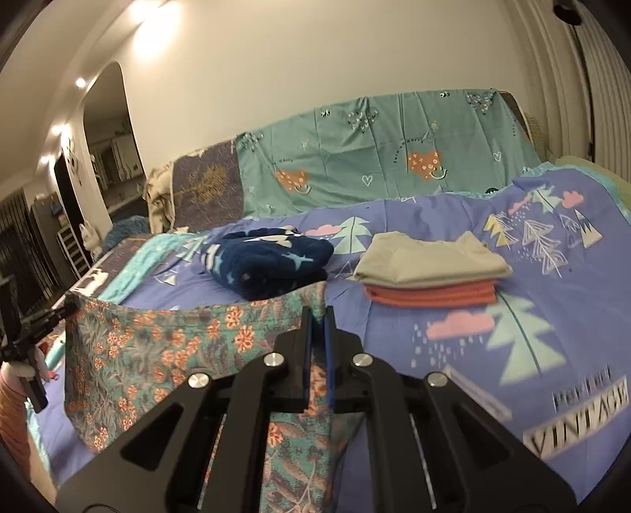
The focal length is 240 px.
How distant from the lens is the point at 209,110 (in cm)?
121.6

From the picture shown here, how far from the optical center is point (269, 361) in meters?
0.078

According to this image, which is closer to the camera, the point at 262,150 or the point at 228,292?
the point at 228,292

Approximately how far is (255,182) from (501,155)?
114.6cm

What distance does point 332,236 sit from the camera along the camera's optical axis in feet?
2.053

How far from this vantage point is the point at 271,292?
0.416 m

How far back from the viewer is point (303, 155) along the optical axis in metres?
1.046

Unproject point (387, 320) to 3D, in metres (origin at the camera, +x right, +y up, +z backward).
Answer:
(0.095, -0.095, -0.302)

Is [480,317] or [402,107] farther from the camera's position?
[402,107]

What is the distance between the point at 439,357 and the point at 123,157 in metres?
4.572

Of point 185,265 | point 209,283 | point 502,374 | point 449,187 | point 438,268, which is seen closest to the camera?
point 502,374

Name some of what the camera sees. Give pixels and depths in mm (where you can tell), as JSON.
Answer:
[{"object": "purple printed bedsheet", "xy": [512, 336], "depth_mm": 196}, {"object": "cloth", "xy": [165, 347]}]

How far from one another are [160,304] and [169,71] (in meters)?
1.676

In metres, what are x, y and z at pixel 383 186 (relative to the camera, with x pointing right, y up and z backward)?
(0.282, 0.257, -0.956)

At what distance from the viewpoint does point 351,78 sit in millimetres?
979

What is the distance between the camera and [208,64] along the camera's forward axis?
3.532ft

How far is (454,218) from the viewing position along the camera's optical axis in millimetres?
578

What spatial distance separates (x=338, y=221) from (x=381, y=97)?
2.266ft
